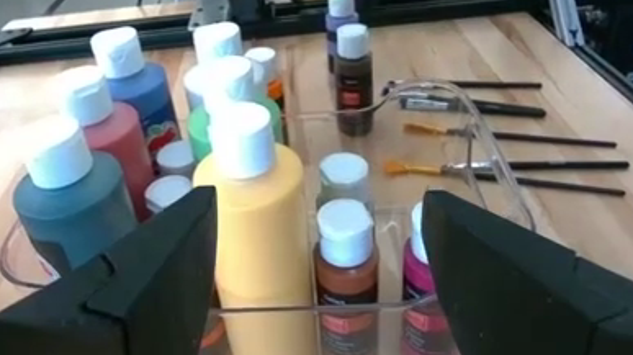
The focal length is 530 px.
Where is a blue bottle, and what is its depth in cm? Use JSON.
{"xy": [139, 87], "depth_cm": 31.5}
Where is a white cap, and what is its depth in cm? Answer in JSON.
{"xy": [342, 218], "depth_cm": 25.7}
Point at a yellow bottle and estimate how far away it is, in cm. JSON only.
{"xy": [252, 167], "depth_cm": 22.1}
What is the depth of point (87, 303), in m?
0.06
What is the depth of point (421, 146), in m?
0.47
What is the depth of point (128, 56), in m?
0.31
